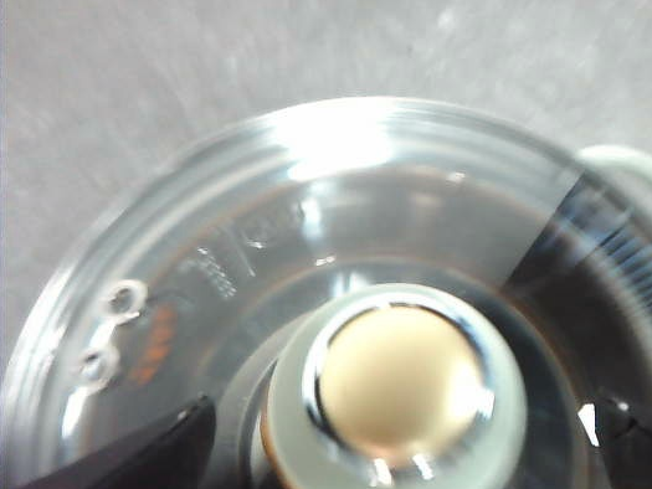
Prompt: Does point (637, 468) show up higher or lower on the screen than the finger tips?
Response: lower

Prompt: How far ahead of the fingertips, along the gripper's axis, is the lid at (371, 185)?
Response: around 11.7 cm

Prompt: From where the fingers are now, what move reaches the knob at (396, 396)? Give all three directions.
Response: left 0.2 cm; up 0.2 cm; forward 0.4 cm

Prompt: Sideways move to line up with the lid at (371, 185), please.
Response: left 1.4 cm

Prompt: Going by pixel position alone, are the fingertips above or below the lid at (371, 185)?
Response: below

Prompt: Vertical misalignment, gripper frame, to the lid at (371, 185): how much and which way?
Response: up 3.4 cm

